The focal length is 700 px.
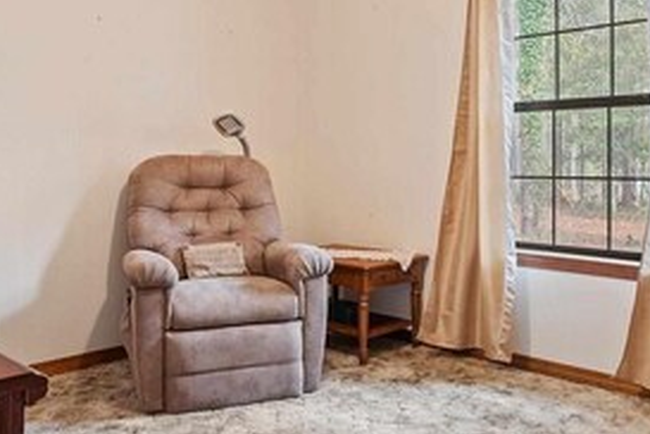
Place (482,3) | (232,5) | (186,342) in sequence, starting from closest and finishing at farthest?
(186,342)
(482,3)
(232,5)

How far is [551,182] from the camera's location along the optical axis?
3.63m

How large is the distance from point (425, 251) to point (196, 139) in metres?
1.47

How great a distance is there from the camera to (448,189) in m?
3.77

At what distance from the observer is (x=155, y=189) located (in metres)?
3.57

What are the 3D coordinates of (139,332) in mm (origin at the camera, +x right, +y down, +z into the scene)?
(-766, 467, 2957)

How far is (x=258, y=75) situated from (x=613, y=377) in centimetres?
260

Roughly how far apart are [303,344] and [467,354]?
1029mm

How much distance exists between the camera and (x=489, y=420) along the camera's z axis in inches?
115

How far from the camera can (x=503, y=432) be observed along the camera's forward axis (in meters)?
2.80

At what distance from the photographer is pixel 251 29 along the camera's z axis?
429cm

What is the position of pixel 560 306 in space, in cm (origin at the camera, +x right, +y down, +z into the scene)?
(116, 43, 350)

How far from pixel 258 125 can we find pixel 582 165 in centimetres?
194

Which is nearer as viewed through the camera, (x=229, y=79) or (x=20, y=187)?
(x=20, y=187)

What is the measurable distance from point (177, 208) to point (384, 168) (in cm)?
128

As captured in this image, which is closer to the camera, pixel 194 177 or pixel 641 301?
pixel 641 301

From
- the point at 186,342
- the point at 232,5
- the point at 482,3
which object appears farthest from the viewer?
the point at 232,5

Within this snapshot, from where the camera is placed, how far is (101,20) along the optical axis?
358cm

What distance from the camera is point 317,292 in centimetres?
332

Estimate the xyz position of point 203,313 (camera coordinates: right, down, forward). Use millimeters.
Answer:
(-509, 395, 2996)

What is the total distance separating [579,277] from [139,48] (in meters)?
2.56

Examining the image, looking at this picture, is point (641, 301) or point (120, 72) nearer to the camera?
point (641, 301)

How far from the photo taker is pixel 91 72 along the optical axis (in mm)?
3572
